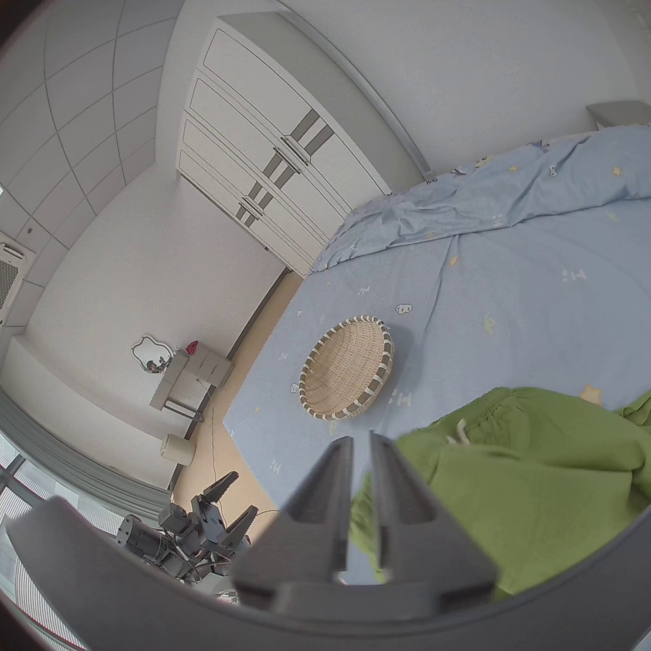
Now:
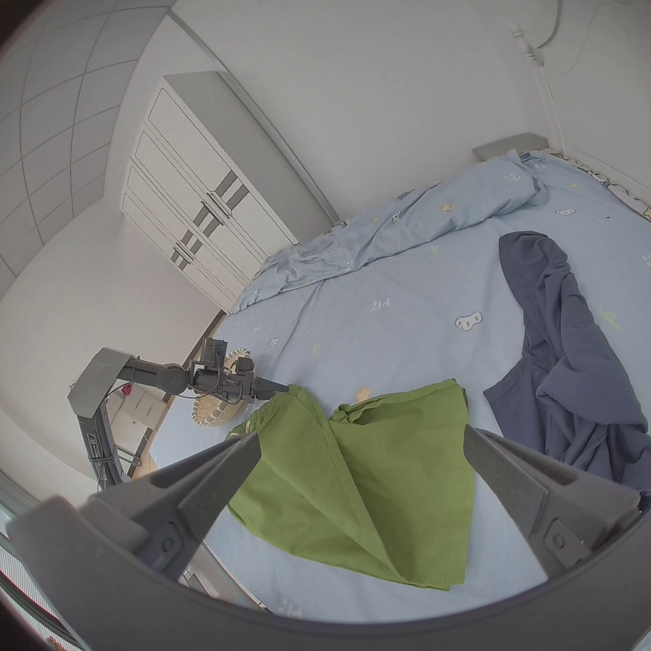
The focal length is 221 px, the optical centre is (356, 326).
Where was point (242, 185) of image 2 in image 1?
[325, 125]
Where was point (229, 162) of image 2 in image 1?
[309, 100]
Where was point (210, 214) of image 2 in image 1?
[284, 162]
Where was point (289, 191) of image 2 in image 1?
[377, 135]
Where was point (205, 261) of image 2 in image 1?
[275, 216]
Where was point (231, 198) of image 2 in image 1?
[310, 142]
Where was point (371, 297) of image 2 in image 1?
[554, 264]
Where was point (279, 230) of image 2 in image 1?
[368, 177]
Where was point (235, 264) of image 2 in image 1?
[311, 218]
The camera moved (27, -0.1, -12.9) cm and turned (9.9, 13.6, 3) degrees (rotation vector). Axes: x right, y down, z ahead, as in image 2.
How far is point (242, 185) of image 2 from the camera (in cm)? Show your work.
In image 1: (325, 125)
Lens distortion: too large to triangulate
Depth by eye ≈ 114.2 cm
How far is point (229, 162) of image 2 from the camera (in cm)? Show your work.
In image 1: (309, 100)
Lens distortion: too large to triangulate
Depth by eye ≈ 103.0 cm
